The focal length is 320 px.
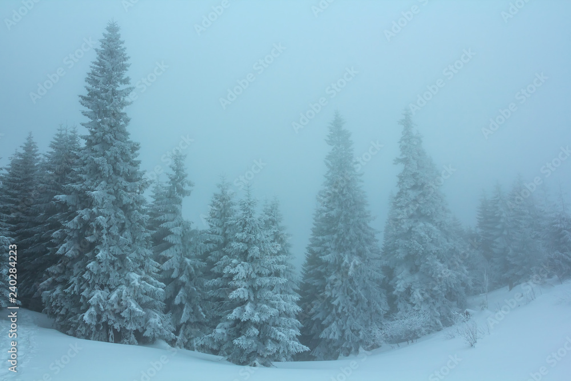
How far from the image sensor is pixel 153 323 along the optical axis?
17734 millimetres

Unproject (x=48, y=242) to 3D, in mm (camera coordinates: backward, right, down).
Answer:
(-22047, -16163, 3540)

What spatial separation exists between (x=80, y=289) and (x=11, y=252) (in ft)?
11.8

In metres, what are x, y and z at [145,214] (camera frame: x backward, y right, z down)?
(-20.27, -8.78, 1.50)

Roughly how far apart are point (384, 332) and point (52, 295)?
68.2 ft

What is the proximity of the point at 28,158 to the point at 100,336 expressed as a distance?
62.0ft

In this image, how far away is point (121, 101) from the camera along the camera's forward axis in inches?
759

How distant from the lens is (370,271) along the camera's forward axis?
1021 inches

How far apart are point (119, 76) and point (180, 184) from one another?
786cm

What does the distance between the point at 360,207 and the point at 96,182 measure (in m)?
18.8

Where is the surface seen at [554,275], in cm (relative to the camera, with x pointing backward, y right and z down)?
(-2758, 2294, 725)

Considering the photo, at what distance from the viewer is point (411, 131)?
26.6 meters

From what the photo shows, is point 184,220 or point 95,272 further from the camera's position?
point 184,220

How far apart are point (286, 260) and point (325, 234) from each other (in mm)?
5294

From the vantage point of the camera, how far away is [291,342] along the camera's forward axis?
15.9 metres

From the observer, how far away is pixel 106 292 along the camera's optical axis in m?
17.1

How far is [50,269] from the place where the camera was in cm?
1764

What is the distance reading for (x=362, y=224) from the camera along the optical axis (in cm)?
2617

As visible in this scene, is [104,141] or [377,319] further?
[377,319]

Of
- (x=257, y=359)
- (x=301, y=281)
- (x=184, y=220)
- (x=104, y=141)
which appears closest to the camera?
(x=257, y=359)

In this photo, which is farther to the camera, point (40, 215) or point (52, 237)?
point (40, 215)

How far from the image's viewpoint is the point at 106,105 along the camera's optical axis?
736 inches

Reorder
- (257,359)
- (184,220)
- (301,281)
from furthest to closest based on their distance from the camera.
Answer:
(301,281) > (184,220) > (257,359)
